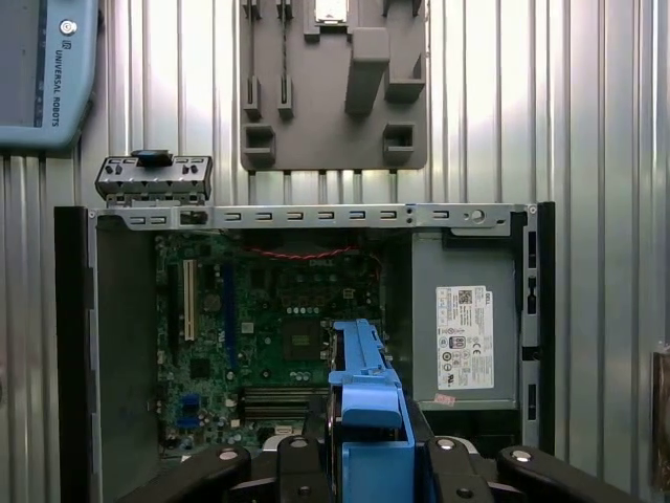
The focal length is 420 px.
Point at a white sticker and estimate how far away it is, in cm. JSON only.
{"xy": [467, 335], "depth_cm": 30.9}
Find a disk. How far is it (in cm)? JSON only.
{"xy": [364, 403], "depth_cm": 12.0}
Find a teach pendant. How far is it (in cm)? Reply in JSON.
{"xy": [42, 63], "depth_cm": 42.9}
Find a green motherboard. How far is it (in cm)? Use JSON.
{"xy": [272, 335], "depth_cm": 44.9}
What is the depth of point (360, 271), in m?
0.448
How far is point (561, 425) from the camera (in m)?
0.468
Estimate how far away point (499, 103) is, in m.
0.464
